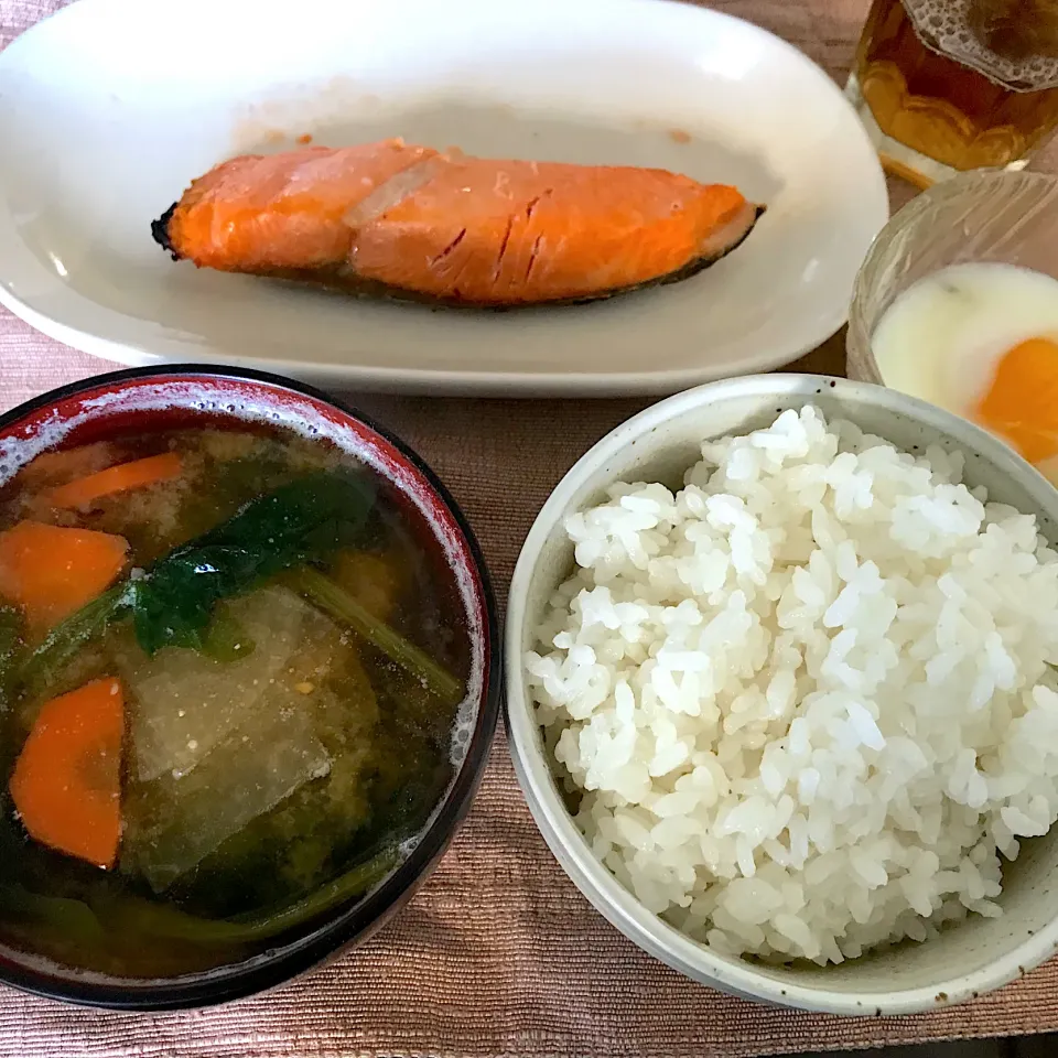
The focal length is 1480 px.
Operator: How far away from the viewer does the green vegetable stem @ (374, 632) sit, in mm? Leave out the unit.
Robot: 302
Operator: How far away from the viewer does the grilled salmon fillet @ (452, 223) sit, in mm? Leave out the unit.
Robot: 368
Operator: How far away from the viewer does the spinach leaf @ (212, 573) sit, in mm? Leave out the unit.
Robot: 300
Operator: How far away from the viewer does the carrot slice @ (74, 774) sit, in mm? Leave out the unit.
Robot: 286
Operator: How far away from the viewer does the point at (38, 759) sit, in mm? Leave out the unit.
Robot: 286
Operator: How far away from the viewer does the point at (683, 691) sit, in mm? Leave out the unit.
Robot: 283
